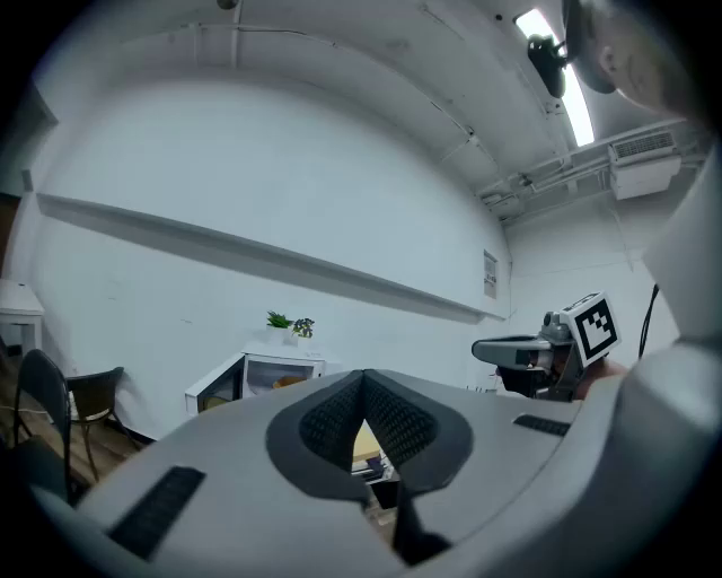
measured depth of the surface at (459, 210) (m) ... 1.6
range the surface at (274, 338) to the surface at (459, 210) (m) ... 2.1
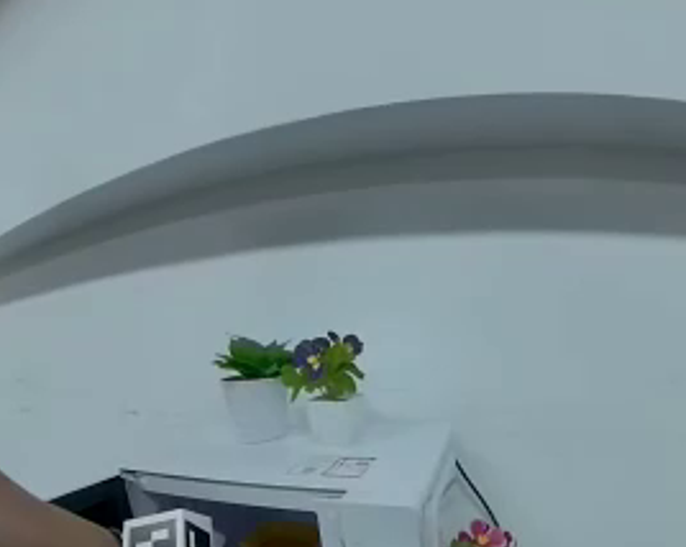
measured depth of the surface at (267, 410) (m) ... 0.6
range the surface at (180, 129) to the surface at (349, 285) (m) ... 0.4
